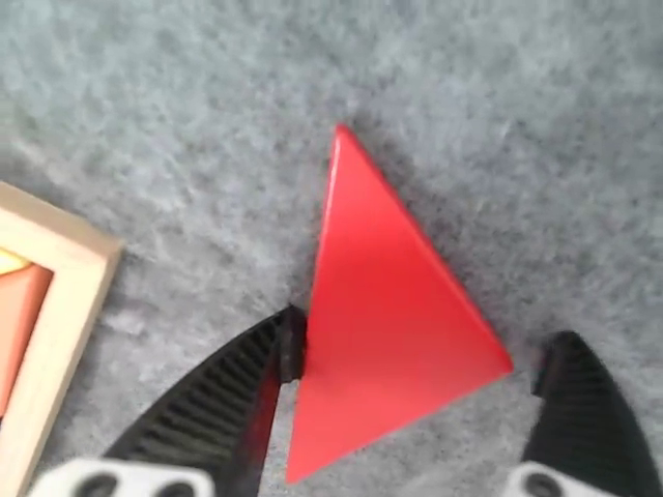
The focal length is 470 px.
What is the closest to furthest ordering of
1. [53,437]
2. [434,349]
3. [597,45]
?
[597,45]
[434,349]
[53,437]

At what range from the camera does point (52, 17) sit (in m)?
0.088

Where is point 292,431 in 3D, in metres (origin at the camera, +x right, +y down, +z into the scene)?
(-0.009, 0.050, 0.125)

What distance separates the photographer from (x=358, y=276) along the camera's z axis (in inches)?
4.06

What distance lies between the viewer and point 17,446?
0.420 feet

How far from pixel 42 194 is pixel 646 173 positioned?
128mm

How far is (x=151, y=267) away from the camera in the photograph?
0.362ft

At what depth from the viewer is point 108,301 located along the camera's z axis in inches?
4.51

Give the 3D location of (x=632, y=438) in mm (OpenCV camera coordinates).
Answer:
(53, 34, 81)

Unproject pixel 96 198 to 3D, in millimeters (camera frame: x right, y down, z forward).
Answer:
(-50, -10, 103)

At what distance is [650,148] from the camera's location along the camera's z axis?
0.312 feet

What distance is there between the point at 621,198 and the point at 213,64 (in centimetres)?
8.8

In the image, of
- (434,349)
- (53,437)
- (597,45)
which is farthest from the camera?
(53,437)

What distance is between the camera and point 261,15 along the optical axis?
0.285 ft

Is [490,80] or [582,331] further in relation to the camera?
[582,331]

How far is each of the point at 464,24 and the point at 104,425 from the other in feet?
0.448

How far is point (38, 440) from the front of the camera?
5.07 inches

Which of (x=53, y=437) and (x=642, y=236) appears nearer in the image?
(x=642, y=236)

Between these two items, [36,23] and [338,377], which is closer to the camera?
[36,23]

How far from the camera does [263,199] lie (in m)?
0.103

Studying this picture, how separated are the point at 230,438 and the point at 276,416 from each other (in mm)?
47

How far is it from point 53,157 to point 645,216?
127 millimetres

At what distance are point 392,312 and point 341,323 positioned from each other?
0.012 metres
